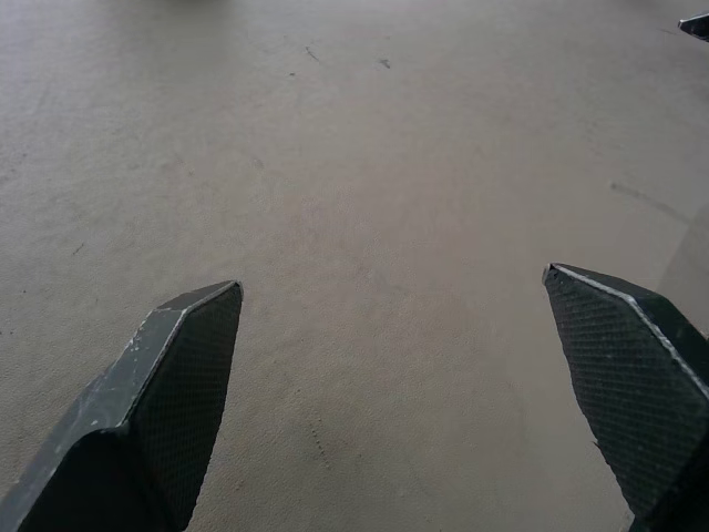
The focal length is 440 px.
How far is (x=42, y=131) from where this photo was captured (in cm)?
15.9

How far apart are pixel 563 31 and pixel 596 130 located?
4.83 inches

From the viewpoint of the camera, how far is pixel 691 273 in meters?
0.185

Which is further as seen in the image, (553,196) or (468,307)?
(553,196)

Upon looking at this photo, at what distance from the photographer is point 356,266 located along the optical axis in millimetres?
153

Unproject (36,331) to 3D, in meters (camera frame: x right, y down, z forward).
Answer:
(-0.087, 0.017, 0.117)

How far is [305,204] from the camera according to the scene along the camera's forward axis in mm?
166

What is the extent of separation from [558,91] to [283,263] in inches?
8.53

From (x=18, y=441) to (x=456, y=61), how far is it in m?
0.268

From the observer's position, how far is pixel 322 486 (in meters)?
0.109

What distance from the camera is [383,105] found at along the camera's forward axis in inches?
8.50

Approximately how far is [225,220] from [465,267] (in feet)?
0.292

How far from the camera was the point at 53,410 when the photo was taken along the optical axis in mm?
106

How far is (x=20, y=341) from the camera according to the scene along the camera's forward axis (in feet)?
0.375

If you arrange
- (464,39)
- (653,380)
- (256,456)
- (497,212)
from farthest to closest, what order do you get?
(464,39), (497,212), (256,456), (653,380)

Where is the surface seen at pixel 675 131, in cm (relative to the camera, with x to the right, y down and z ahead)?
(19.4, -8.3, 26.2)

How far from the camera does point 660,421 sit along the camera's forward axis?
0.209 ft

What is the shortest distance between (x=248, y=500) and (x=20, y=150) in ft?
0.471

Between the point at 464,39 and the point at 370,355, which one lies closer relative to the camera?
the point at 370,355

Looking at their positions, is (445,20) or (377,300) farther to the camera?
(445,20)

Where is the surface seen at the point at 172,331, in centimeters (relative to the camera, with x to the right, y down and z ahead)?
(-2.9, 1.0, 6.9)

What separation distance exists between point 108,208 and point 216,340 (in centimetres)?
9.0

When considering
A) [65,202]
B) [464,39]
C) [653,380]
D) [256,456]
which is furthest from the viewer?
[464,39]
